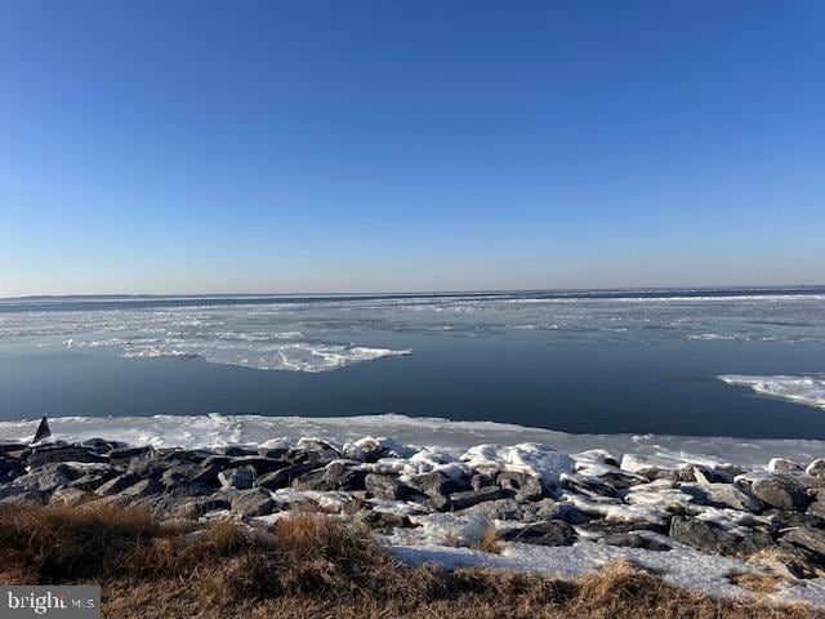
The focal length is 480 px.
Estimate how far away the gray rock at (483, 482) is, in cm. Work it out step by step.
Endpoints: (470, 481), (494, 481)
True size ≈ 35.0 cm
Size in pixels = 494 − 470 = 24 px
Depth = focal length × true size ÷ size in pixels = 480 × 35.0 ÷ 24 = 700.0 cm
